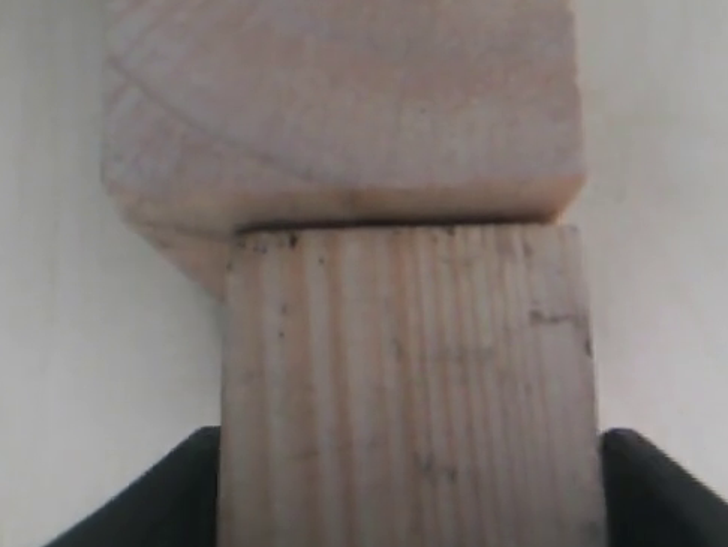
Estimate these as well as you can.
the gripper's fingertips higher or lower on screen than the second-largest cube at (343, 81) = lower
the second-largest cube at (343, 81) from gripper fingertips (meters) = 0.064
